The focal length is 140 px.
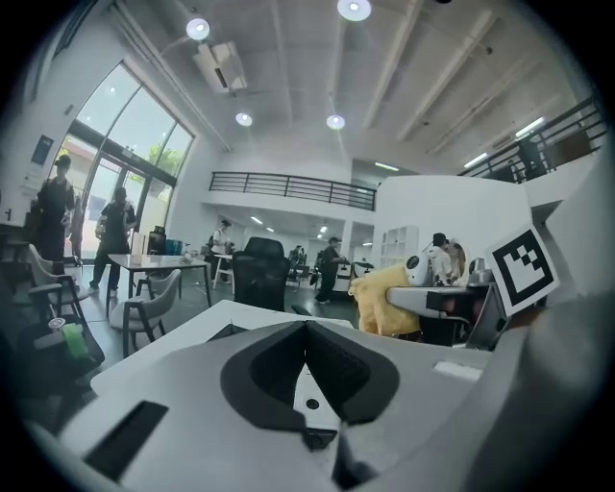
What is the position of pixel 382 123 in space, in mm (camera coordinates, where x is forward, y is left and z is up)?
(3928, -2777, 4493)

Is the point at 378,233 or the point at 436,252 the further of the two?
the point at 378,233

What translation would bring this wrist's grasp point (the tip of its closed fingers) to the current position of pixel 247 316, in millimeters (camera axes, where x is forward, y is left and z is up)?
(492, 277, -265)

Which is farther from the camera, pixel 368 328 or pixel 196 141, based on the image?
pixel 196 141

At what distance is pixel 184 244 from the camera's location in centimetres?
373.2

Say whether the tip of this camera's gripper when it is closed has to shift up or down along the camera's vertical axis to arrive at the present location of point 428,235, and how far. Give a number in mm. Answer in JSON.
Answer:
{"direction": "up", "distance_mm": 250}

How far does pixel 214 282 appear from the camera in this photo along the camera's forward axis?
9.054 feet

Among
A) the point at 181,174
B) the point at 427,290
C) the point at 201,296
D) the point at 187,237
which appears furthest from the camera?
the point at 187,237

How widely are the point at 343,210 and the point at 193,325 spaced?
455.8 centimetres

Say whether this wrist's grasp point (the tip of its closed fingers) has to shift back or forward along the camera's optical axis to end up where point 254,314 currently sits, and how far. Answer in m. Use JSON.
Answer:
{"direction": "forward", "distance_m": 0.525}

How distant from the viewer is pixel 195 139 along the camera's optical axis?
11.316 feet

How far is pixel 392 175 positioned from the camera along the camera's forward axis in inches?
191.33

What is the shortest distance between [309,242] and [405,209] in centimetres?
386.2

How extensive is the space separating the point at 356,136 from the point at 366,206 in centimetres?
275.9

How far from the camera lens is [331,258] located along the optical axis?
3.413 m

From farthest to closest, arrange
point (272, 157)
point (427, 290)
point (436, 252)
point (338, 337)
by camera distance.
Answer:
point (272, 157)
point (436, 252)
point (427, 290)
point (338, 337)

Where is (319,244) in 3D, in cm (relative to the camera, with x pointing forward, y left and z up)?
(595.7, -55.2, 11.6)

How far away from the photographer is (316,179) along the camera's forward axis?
4.560 metres

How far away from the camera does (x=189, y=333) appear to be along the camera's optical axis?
14.29 inches

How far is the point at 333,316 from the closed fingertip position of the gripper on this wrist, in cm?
285.0

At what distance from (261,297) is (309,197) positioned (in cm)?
403.0

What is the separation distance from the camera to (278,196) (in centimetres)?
451.1

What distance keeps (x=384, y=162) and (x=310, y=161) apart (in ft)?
8.786

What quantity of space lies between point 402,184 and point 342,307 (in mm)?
3280

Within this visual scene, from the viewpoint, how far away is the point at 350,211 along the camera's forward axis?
4423 millimetres

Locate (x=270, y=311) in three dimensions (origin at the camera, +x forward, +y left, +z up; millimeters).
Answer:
(706, 185, -335)

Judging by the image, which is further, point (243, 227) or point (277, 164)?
point (243, 227)
